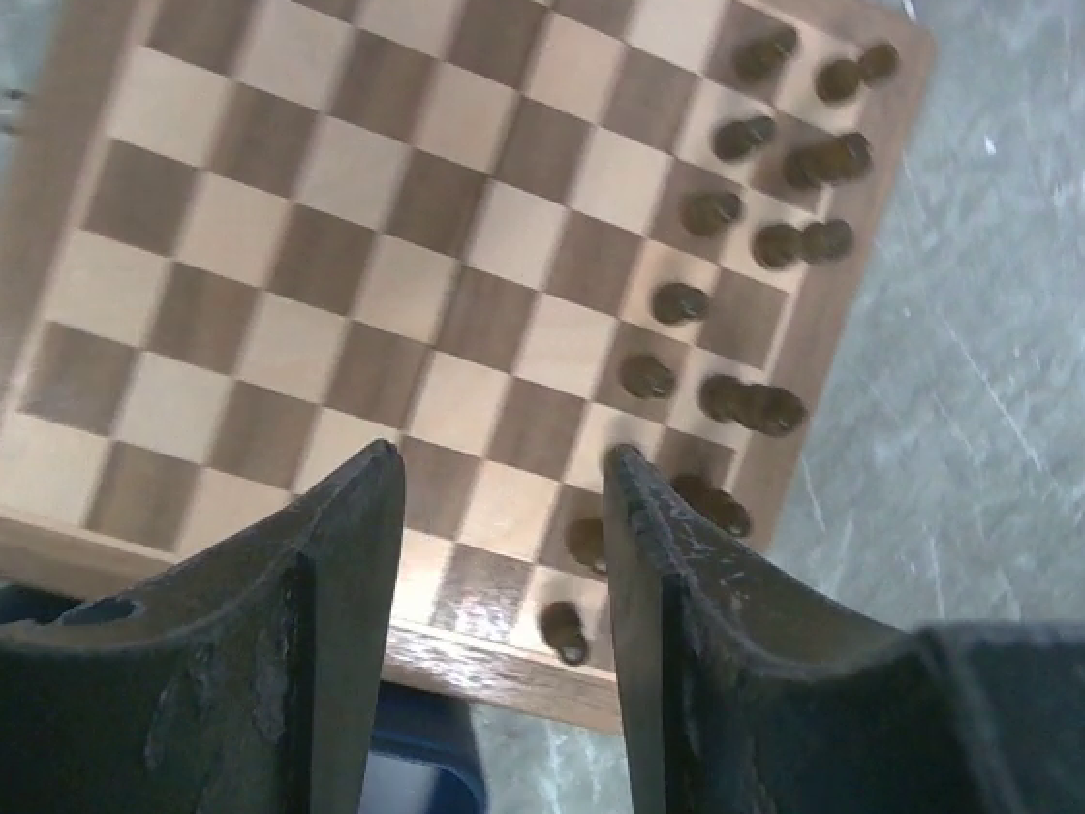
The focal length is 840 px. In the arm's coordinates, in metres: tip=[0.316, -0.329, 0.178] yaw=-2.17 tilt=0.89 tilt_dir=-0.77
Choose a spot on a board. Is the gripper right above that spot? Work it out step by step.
Board: pixel (386, 92)
Where the gripper would land: (434, 404)
Offset right in the picture: about -0.017 m
Offset up in the picture: about 0.105 m
Picture right, in the arm's axes = (cos(yaw), sin(yaw)) = (cos(-2.17), sin(-2.17)) = (-0.564, -0.826)
Picture up, in the arm's axes = (-sin(yaw), cos(yaw)) = (0.826, -0.564)
Move = offset right * picture right + offset up * picture up = -0.017 * (-0.564, -0.826) + 0.105 * (0.826, -0.564) = (0.096, -0.045) m
Target = tip + move = (0.316, -0.329) + (0.096, -0.045) = (0.412, -0.374) m
Length of the move = sqrt(0.096^2 + (-0.045)^2) = 0.106 m
Lined up (within 0.02 m)? 0.106 >= 0.02, so no
